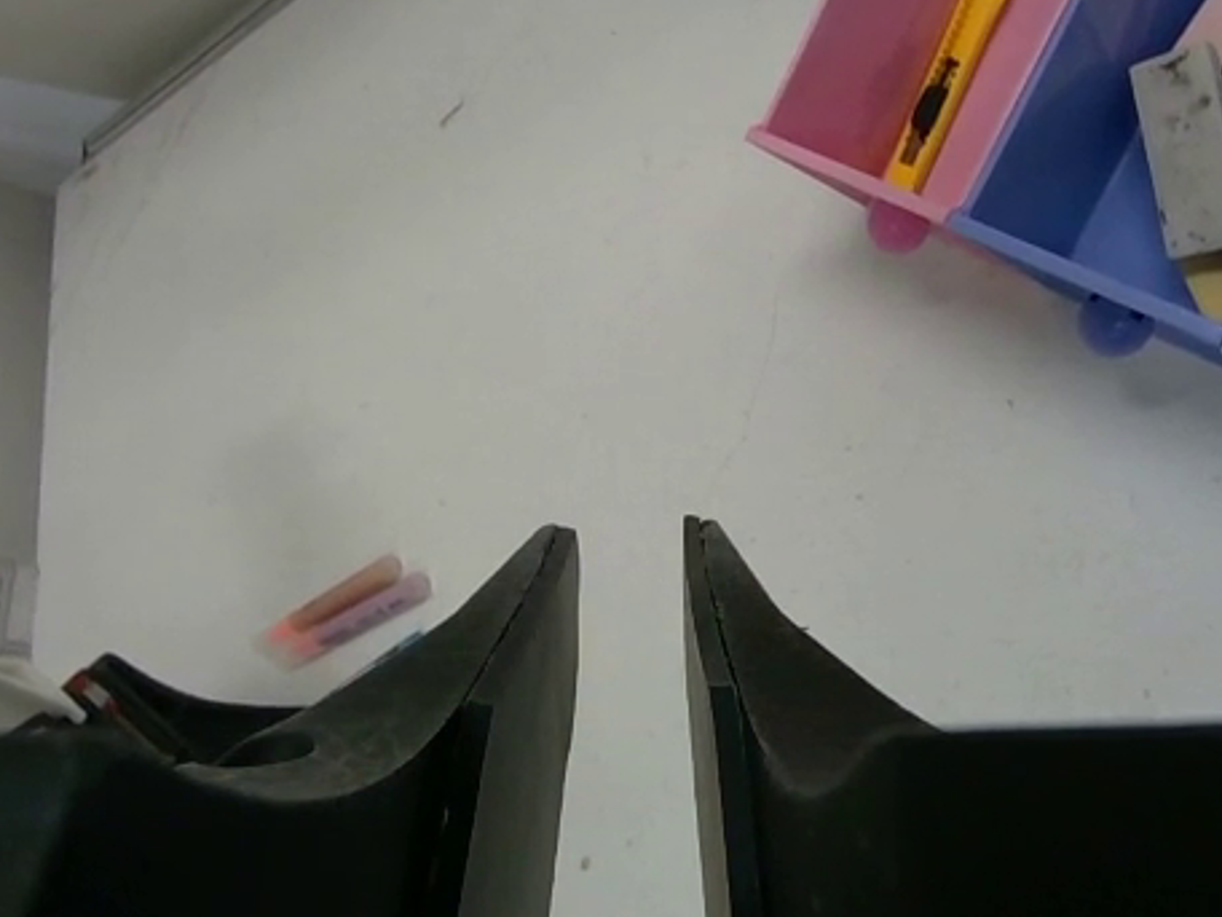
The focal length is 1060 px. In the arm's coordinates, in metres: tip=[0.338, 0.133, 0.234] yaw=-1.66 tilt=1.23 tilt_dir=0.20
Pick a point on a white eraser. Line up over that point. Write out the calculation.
White eraser: pixel (1177, 89)
Where the gripper would land: (1105, 612)
Offset right in the image ≈ 0.048 m
Offset up in the image ≈ 0.130 m
Image right, in the arm's axes = (cos(yaw), sin(yaw)) = (cos(-1.66), sin(-1.66)) = (-0.089, -0.996)
Image up, in the arm's axes = (-sin(yaw), cos(yaw)) = (0.996, -0.089)
Move = offset right × image right + offset up × image up = 0.048 × (-0.089, -0.996) + 0.130 × (0.996, -0.089) = (0.125, -0.059) m
Target = tip + move = (0.338, 0.133) + (0.125, -0.059) = (0.463, 0.074) m
Length of the move = √(0.125² + (-0.059)²) = 0.138 m
Already lined up (within 0.02 m)? 0.138 ≥ 0.02, so no
